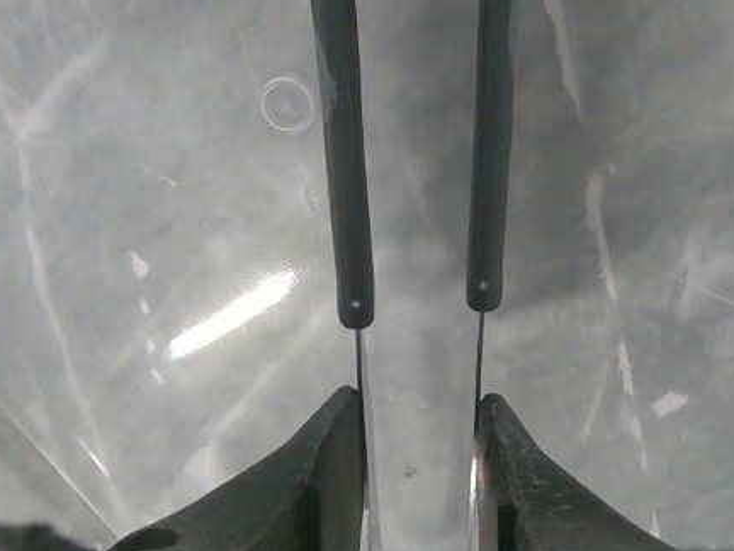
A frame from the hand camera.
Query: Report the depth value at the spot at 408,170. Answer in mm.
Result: 153 millimeters
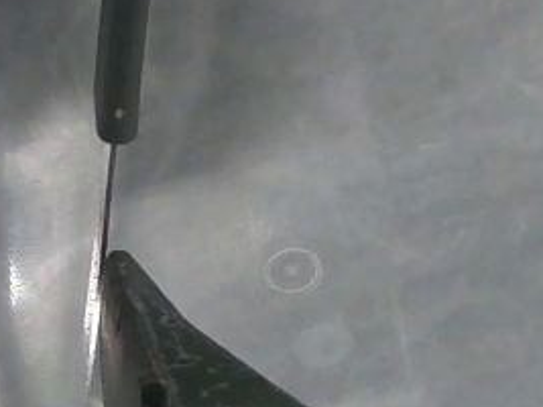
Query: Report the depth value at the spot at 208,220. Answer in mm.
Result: 168 millimeters
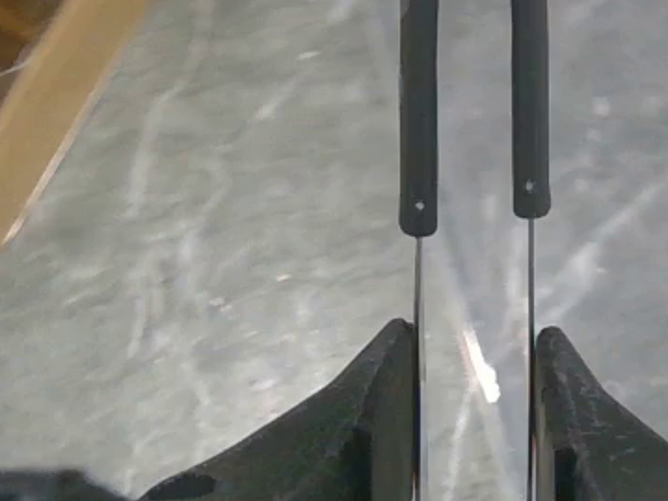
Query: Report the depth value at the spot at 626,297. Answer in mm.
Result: 305 millimeters
